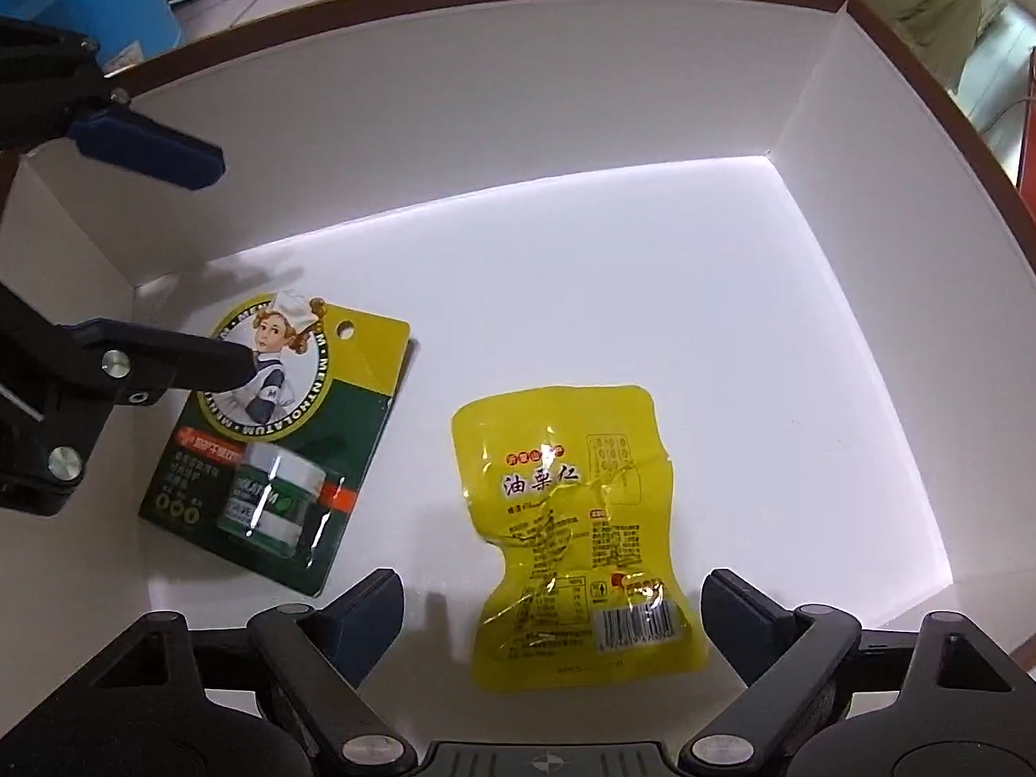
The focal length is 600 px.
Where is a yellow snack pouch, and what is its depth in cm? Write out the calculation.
Pixel: (577, 534)
Edges: (565, 385), (591, 685)
Span in pixels = √((591 - 565)² + (685 - 385)²) = 301 px
Physical span ≈ 9.9 cm
Depth = focal length × physical span / span in pixels = 600 × 9.9 / 301 = 19.7 cm
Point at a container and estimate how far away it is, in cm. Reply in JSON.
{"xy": [868, 147], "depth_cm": 21.0}
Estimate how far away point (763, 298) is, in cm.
24.2
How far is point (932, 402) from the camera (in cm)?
21.6
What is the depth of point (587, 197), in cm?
25.1
